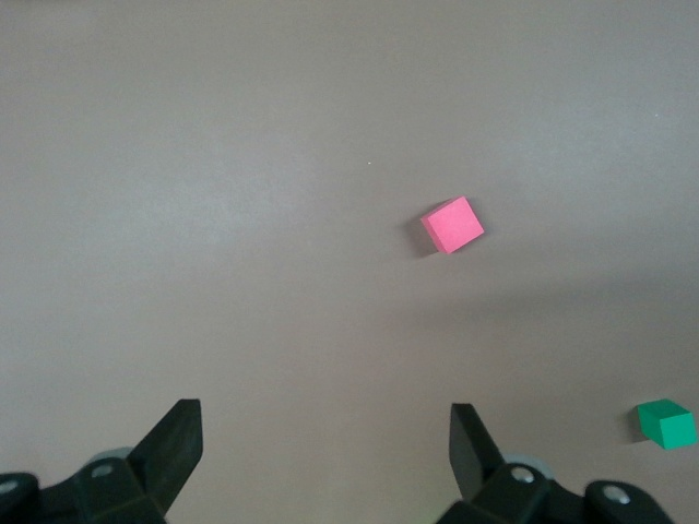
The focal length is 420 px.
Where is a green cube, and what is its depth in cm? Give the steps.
Location: (666, 420)
Endpoints: (662, 400), (672, 448)
Apparent size = sqrt((672 - 662)**2 + (448 - 400)**2) = 49 px
True size ~ 7.1 cm
Depth = focal length * true size / apparent size = 420 * 7.1 / 49 = 60.9 cm
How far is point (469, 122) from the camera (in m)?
0.629
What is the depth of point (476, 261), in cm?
65.0
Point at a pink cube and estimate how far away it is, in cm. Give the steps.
Location: (452, 224)
Endpoints: (432, 237), (473, 213)
Apparent size = sqrt((473 - 432)**2 + (237 - 213)**2) = 48 px
True size ~ 6.5 cm
Depth = focal length * true size / apparent size = 420 * 6.5 / 48 = 56.9 cm
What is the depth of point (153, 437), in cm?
12.3
